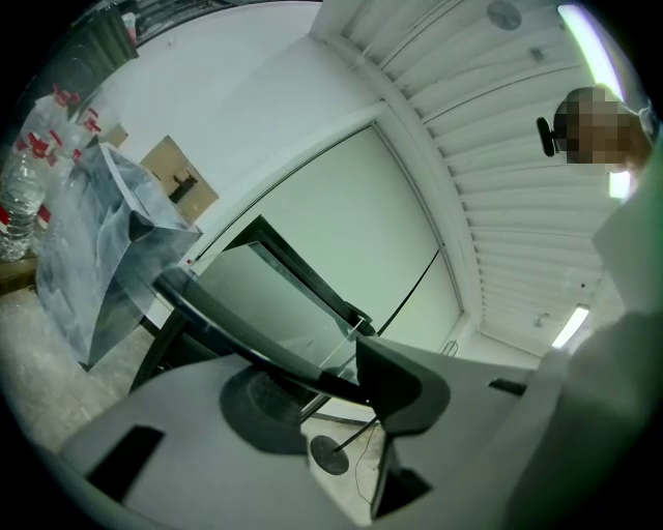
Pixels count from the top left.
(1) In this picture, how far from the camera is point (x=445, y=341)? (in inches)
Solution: 93.1 in from the camera.
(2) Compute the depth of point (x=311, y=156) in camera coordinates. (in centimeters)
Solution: I'd estimate 107.9 cm.
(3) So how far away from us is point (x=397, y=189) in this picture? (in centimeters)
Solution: Point (x=397, y=189) sits about 146.2 cm away.
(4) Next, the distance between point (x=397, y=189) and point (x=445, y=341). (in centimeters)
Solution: About 280.3 cm, straight-line.
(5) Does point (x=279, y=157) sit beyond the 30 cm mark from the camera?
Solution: Yes.
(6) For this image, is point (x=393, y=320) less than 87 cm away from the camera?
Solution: No.
